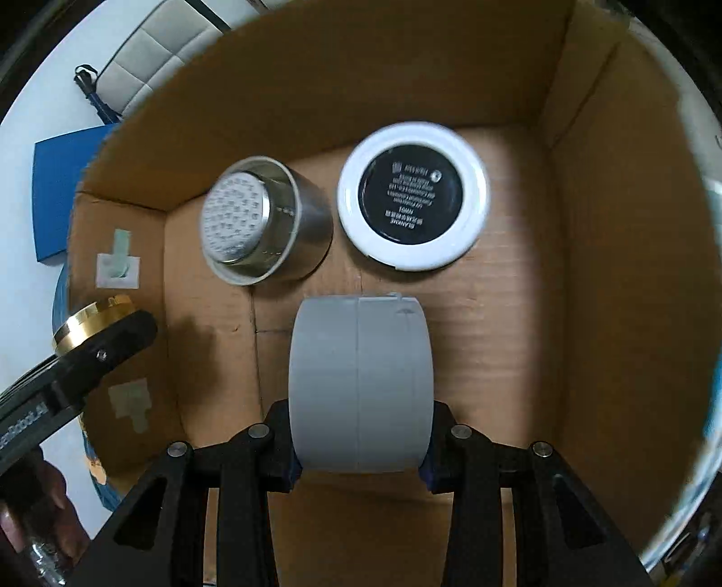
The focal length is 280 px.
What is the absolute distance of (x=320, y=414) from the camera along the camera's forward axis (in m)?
0.077

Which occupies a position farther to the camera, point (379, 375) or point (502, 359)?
point (502, 359)

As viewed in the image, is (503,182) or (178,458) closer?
(178,458)

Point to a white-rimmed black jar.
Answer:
(412,196)

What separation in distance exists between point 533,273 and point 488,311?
0.034 metres

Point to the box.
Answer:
(631,270)

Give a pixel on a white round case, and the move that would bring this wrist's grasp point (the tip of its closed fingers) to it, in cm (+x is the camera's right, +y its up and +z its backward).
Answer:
(358,384), offset (-0.4, 1.2, 4.9)

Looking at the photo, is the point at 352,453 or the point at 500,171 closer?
the point at 352,453

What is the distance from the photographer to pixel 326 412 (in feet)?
0.254

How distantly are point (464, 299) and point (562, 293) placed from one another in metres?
0.059

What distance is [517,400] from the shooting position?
13.9cm

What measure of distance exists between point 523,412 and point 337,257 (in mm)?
145

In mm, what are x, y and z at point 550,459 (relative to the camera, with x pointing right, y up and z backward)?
(56, -49, -61)

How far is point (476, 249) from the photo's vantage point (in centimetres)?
14.2

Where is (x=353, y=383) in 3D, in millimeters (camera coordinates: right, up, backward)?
(-4, -25, -80)

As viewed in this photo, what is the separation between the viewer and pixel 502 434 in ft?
0.463

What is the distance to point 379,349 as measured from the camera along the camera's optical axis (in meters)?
0.086

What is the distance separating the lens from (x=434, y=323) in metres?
0.151

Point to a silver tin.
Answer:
(267, 226)

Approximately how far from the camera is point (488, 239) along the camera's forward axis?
5.52 inches

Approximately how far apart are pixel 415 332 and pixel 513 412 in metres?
0.103
